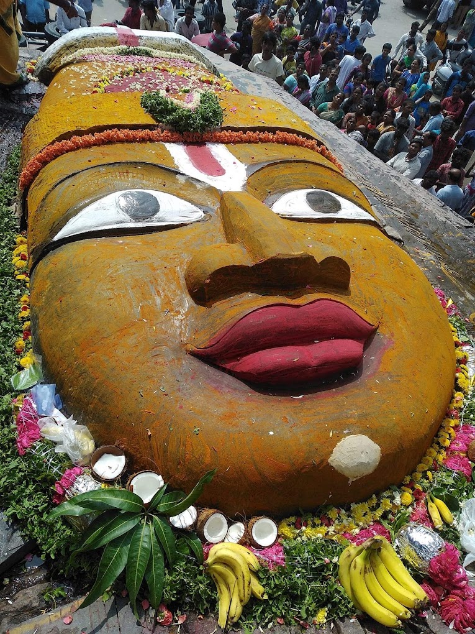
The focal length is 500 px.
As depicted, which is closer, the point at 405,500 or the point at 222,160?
the point at 405,500

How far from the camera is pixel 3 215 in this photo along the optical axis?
5125 mm

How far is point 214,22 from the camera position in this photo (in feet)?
30.0

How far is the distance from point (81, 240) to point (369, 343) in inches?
75.9

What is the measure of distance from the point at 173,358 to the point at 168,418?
322mm

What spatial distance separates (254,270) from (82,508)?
1518mm

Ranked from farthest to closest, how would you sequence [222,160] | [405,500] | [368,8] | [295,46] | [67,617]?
[368,8]
[295,46]
[222,160]
[405,500]
[67,617]

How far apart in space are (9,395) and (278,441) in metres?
1.85

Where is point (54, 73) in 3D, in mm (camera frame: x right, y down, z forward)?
(-1992, -2650, 5438)

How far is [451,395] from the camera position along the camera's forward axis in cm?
325

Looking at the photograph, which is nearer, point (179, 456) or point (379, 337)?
point (179, 456)

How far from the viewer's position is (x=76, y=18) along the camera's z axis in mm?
8930

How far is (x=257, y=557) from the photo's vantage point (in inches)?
106

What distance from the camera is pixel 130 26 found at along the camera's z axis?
9.45m

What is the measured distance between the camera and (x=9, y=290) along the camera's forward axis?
14.0 feet

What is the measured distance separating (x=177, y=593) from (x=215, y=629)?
0.25 meters

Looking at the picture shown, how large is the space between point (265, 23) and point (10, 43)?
6.33 m

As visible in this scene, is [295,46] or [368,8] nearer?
[295,46]

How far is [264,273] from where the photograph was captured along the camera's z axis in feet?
9.20

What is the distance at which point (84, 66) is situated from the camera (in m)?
4.98

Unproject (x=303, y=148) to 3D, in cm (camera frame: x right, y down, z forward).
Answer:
(60, -154, 457)

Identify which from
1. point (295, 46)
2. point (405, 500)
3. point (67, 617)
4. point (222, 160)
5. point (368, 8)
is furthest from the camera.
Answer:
point (368, 8)

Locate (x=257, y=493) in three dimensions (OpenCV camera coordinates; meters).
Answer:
(0.11, 0.92, 2.62)
